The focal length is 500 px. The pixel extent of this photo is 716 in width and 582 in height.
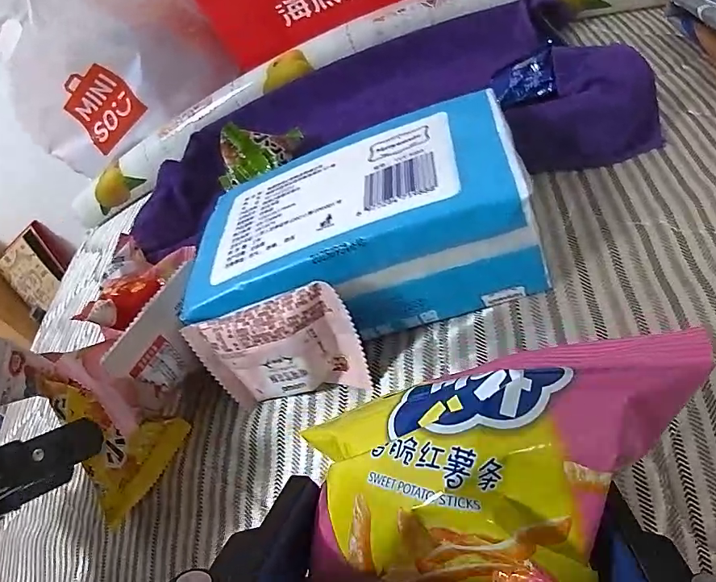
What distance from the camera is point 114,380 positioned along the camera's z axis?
0.215 m

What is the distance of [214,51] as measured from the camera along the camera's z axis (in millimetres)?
496

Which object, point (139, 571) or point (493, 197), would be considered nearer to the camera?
point (493, 197)

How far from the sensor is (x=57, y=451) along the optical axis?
187 mm

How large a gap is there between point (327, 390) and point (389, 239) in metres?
0.078

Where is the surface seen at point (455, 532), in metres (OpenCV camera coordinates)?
(0.017, 0.045, 0.084)

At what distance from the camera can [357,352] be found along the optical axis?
7.94 inches

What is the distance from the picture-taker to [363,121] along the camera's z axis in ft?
1.236

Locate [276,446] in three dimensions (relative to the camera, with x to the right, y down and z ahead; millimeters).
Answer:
(-38, 68, 213)

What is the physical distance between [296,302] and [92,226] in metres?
0.501

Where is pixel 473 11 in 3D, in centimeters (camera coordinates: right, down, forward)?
(8.6, -24.2, 36.9)

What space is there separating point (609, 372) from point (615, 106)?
18.0 cm

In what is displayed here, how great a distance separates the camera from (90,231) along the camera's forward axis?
0.582 m

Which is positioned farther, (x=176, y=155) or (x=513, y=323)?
(x=176, y=155)

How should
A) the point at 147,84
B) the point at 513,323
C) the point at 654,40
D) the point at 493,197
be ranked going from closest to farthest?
the point at 493,197 → the point at 513,323 → the point at 654,40 → the point at 147,84

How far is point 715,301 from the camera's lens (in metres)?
0.155

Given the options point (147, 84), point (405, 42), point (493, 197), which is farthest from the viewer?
point (147, 84)

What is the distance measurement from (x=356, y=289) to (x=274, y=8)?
379 millimetres

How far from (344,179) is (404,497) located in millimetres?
153

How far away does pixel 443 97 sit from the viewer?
1.140ft

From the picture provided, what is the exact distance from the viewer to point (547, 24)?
1.006ft

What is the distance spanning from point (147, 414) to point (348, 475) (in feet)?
0.568

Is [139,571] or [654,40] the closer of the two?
[139,571]
